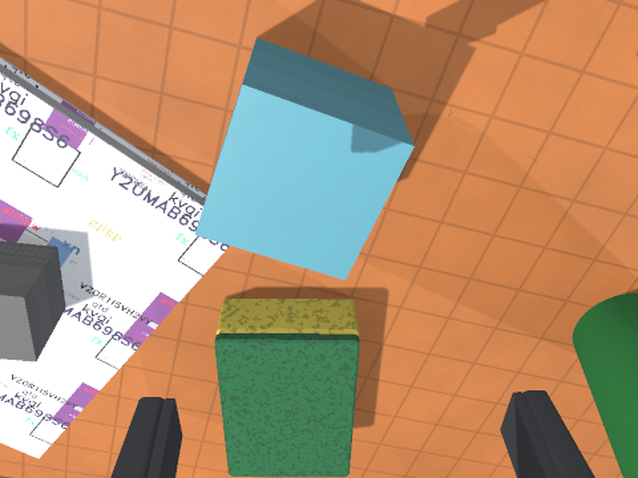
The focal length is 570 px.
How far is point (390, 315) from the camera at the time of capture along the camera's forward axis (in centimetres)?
28.1

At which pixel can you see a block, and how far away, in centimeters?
(305,162), 17.5 centimeters

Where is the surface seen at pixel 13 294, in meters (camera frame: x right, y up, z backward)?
(-0.117, -0.021, -0.214)

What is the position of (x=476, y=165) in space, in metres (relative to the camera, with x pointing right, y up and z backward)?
(0.065, 0.031, -0.237)

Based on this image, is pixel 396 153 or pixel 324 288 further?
pixel 324 288

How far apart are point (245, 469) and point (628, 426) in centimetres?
18.1

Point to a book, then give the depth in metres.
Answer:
[27,187], 0.227 metres

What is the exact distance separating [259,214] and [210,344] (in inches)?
5.01

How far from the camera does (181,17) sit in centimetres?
20.2

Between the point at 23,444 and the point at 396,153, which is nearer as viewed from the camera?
the point at 396,153

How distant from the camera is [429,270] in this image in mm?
266

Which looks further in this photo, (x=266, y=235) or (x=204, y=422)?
(x=204, y=422)

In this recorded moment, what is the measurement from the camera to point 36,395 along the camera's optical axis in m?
0.29

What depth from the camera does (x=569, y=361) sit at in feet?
0.98

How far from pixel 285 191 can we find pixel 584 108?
0.13 m

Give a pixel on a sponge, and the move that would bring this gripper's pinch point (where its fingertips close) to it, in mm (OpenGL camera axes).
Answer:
(287, 385), offset (-19, -34, -150)

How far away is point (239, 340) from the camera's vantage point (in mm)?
247

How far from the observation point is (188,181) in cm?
23.8

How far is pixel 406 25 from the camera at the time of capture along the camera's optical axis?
206mm

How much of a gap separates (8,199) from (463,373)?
235mm
